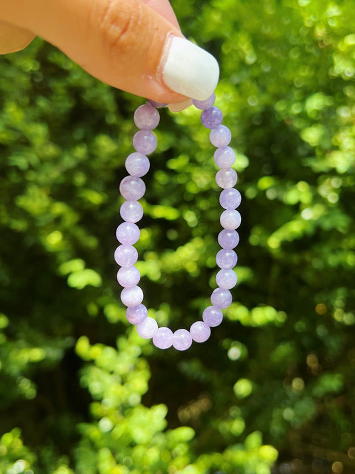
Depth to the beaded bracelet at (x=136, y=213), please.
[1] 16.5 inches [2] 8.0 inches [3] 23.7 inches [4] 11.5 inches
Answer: [2]
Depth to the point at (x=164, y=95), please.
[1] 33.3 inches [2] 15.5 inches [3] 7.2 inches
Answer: [3]
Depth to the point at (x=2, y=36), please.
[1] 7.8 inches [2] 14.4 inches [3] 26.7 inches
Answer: [1]
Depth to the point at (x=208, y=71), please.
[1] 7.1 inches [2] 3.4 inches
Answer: [1]
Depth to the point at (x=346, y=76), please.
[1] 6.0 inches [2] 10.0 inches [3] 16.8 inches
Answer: [2]
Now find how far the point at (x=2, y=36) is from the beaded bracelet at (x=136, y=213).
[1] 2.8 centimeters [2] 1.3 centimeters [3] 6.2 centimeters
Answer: [3]
